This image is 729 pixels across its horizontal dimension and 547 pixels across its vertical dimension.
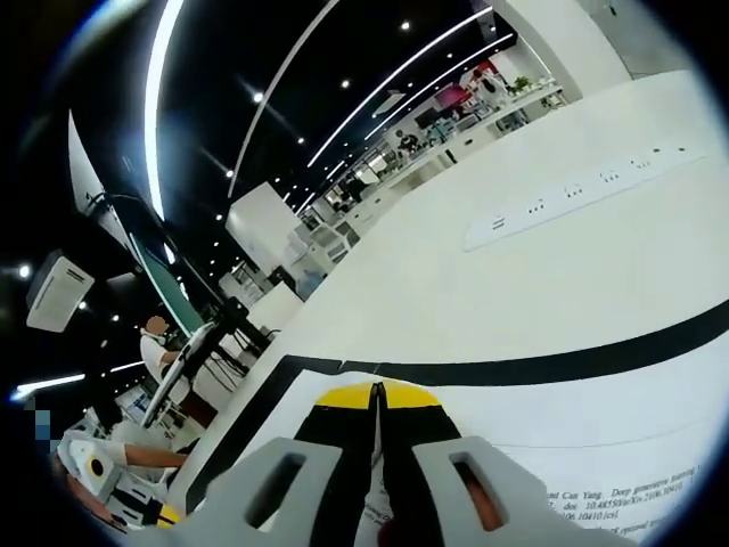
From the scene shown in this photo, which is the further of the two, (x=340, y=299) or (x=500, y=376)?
(x=340, y=299)

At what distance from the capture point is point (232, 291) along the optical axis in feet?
15.864

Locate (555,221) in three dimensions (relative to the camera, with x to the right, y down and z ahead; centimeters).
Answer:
(14.2, -4.5, 14.5)

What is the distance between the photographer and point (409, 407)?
0.262 ft

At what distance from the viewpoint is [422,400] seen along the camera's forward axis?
8.5 centimetres

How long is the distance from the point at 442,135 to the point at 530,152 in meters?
5.503

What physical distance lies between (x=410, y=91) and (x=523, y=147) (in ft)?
21.277

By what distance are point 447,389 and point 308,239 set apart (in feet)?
12.192

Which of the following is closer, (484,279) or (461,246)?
(484,279)

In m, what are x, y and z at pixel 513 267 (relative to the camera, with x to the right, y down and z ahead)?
(0.098, -0.008, 0.149)

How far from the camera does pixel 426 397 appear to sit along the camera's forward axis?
0.289 feet

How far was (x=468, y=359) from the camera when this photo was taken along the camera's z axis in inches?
4.67

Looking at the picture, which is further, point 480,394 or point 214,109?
point 214,109

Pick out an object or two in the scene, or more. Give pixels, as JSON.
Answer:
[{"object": "printed page", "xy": [570, 445]}]

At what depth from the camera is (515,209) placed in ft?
0.681

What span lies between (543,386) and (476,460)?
0.146ft

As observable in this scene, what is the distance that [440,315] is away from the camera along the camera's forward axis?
0.171 metres

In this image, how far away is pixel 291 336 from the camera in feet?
1.359
